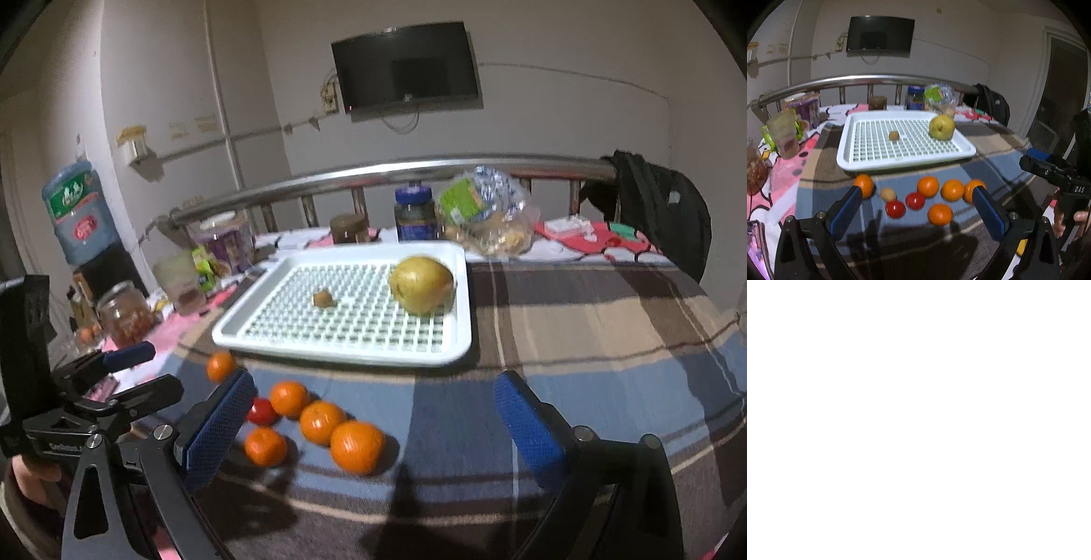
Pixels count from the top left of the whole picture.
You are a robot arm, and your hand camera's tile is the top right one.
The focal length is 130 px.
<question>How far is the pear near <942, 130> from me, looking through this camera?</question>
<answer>Around 33.1 cm.</answer>
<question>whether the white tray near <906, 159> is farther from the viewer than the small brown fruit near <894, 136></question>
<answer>No.</answer>
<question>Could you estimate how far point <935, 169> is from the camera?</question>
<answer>Around 28.5 cm.</answer>
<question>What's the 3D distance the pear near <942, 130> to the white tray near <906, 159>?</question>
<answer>Around 14.1 cm.</answer>
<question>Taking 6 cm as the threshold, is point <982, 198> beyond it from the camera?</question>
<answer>Yes.</answer>
